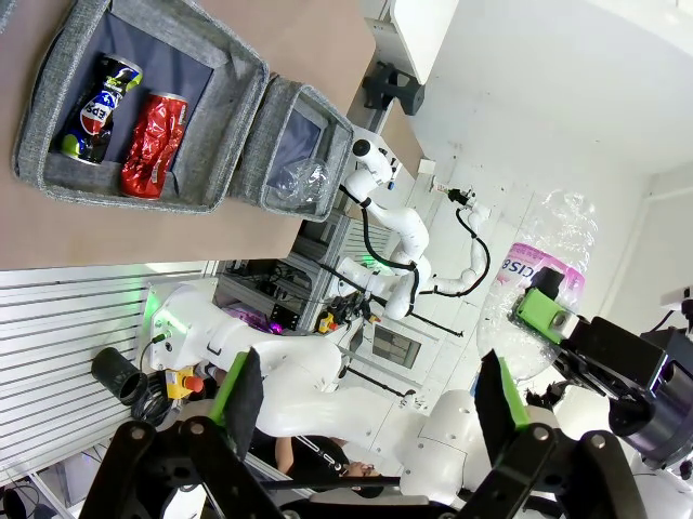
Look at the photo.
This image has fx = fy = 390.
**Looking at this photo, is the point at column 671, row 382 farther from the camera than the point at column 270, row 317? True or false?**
false

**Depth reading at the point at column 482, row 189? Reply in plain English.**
It's roughly 3.431 meters from the lens.

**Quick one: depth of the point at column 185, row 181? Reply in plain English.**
That's 0.512 meters.

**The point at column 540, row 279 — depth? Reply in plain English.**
Its depth is about 0.243 meters.

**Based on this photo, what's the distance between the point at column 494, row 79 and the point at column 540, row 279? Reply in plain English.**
Around 3.118 meters, point to point.

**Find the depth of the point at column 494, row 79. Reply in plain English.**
It's 2.780 meters away.

